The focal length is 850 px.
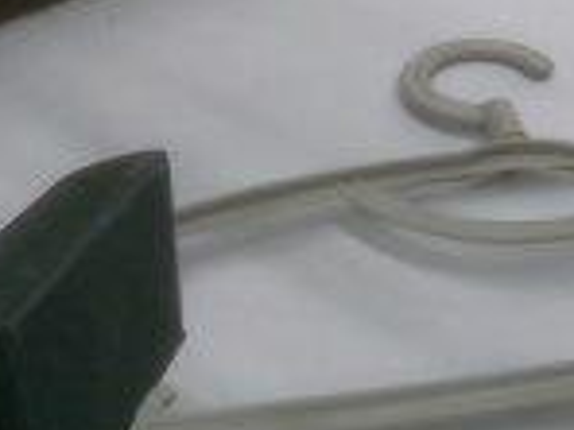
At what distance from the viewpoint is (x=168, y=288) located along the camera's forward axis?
0.323 feet

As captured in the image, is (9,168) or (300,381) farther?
(9,168)

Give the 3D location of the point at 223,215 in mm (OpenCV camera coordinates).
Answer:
(-19, -1, 280)

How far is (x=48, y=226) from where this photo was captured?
8.3cm

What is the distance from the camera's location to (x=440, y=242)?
0.270m

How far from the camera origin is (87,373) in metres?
0.080

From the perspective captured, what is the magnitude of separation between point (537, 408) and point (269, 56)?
20.0cm

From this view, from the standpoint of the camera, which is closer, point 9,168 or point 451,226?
point 451,226

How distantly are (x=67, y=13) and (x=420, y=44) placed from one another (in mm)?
167

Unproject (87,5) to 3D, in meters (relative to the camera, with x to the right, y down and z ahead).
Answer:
(-0.093, -0.100, 0.411)

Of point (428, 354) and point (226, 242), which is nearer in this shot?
point (428, 354)

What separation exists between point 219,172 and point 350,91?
0.068 m

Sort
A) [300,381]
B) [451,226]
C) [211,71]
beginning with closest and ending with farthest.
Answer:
1. [300,381]
2. [451,226]
3. [211,71]

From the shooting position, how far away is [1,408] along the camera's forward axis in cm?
7.0

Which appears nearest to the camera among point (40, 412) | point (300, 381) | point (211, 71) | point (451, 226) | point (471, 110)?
point (40, 412)

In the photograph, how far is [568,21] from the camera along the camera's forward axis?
14.32 inches

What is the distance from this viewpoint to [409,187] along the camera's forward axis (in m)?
0.286

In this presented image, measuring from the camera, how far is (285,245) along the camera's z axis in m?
0.276

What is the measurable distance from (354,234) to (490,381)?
71mm

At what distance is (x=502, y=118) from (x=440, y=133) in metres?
0.025

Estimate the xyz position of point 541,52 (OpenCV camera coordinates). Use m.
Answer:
(0.109, -0.070, 0.348)

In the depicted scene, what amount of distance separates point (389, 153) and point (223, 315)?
91 mm

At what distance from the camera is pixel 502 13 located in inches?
14.75
